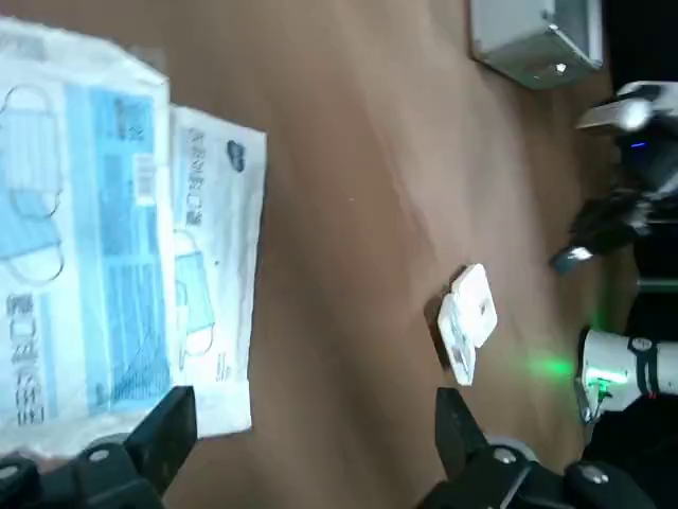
* **the surface at (51,207) camera distance:** 23.6 cm
* **distance camera to the surface at (368,406):** 44.9 cm
* **distance from camera to the surface at (104,120):** 25.7 cm
* **the surface at (418,241) z distance from camera:** 52.3 cm
* **3D distance between the surface at (357,260) and the surface at (418,241):** 11.8 cm
